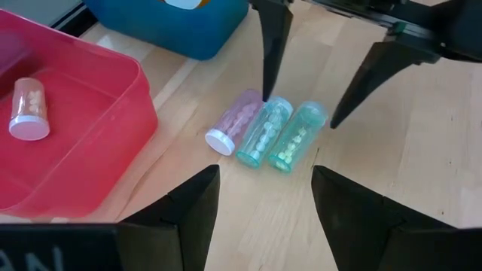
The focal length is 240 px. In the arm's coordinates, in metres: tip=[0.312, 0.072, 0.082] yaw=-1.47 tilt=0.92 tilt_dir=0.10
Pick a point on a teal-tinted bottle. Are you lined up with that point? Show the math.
Teal-tinted bottle: pixel (300, 132)
Spot straight below the gripper: (256, 228)
Error right in the picture ≈ 0.038 m
Error up in the picture ≈ 0.074 m
Picture right, in the arm's axes = (cos(yaw), sin(yaw)) = (cos(-1.47), sin(-1.47)) = (0.101, -0.995)
Picture up, in the arm's axes = (-sin(yaw), cos(yaw)) = (0.995, 0.101)
Move = error right × picture right + error up × picture up = 0.038 × (0.101, -0.995) + 0.074 × (0.995, 0.101) = (0.077, -0.030) m
New position = tip + move = (0.312, 0.072) + (0.077, -0.030) = (0.389, 0.042) m
Distance to move = √(0.077² + (-0.030)²) = 0.083 m
Lined up (within 0.02 m)? 0.083 ≥ 0.02, so no
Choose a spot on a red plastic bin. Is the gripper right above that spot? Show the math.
Red plastic bin: pixel (62, 169)
Spot straight below the gripper: (256, 228)
Error right in the picture ≈ -0.120 m
Error up in the picture ≈ 0.020 m
Picture right, in the arm's axes = (cos(yaw), sin(yaw)) = (cos(-1.47), sin(-1.47)) = (0.101, -0.995)
Picture up, in the arm's axes = (-sin(yaw), cos(yaw)) = (0.995, 0.101)
Move = error right × picture right + error up × picture up = -0.120 × (0.101, -0.995) + 0.020 × (0.995, 0.101) = (0.008, 0.121) m
New position = tip + move = (0.312, 0.072) + (0.008, 0.121) = (0.320, 0.193) m
Distance to move = √(0.008² + 0.121²) = 0.121 m
Lined up (within 0.02 m)? 0.121 ≥ 0.02, so no
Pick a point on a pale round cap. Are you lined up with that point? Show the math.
Pale round cap: pixel (218, 140)
Spot straight below the gripper: (256, 228)
Error right in the picture ≈ -0.031 m
Error up in the picture ≈ 0.064 m
Picture right, in the arm's axes = (cos(yaw), sin(yaw)) = (cos(-1.47), sin(-1.47)) = (0.101, -0.995)
Picture up, in the arm's axes = (-sin(yaw), cos(yaw)) = (0.995, 0.101)
Move = error right × picture right + error up × picture up = -0.031 × (0.101, -0.995) + 0.064 × (0.995, 0.101) = (0.061, 0.037) m
New position = tip + move = (0.312, 0.072) + (0.061, 0.037) = (0.373, 0.109) m
Distance to move = √(0.061² + 0.037²) = 0.071 m
Lined up (within 0.02 m)? 0.071 ≥ 0.02, so no
